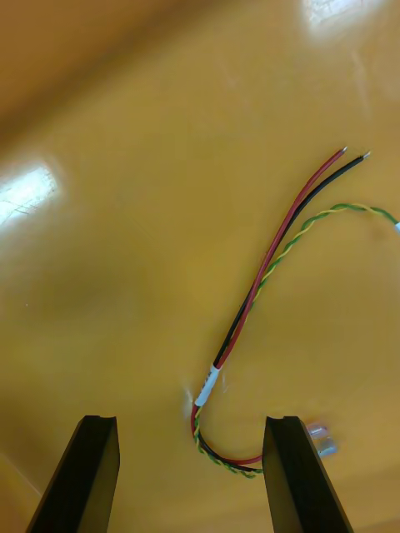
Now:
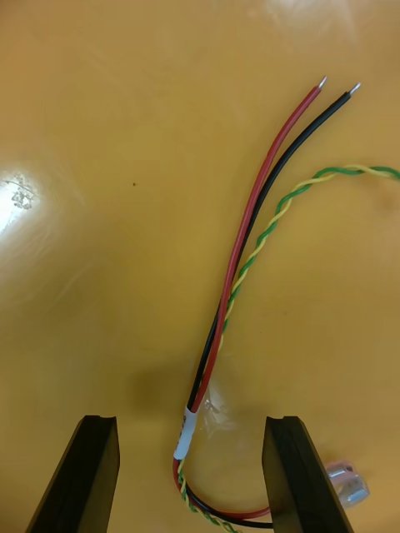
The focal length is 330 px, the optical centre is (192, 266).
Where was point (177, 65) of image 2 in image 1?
[251, 122]
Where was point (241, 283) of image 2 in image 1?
[269, 276]
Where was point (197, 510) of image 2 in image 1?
[203, 452]
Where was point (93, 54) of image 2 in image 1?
[196, 107]
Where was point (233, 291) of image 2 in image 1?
[262, 281]
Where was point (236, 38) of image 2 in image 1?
[293, 111]
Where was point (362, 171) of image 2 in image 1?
[365, 209]
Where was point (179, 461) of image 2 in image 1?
[198, 408]
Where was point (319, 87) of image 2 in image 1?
[343, 150]
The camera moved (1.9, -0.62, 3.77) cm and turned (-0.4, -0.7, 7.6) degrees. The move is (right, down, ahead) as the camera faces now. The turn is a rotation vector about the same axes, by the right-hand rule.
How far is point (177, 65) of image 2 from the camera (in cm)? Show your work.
Match in image 1: (251, 122)
Lens distortion: small
Corrected for the turn = (251, 122) rotated by (0.4, 0.7, -7.6) degrees = (236, 112)
Shift in x = 236 - 177 = 59 px
Pixels from centre = 236 - 192 = 44 px
Depth = (focal length * move right - pixels from centre * move ahead) / shift = (330 * 1.9 - 44 * 3.77) / 59 = (627 - 165.88) / 59 = 461.12 / 59 = 7.8 cm
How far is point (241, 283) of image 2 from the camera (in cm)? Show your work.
Match in image 1: (269, 276)
Lens distortion: small
Corrected for the turn = (269, 276) rotated by (0.4, 0.7, -7.6) degrees = (274, 263)
Shift in x = 274 - 241 = 33 px
Pixels from centre = 274 - 192 = 82 px
Depth = (focal length * move right - pixels from centre * move ahead) / shift = (330 * 1.9 - 82 * 3.77) / 33 = (627 - 309.14) / 33 = 317.86 / 33 = 9.6 cm
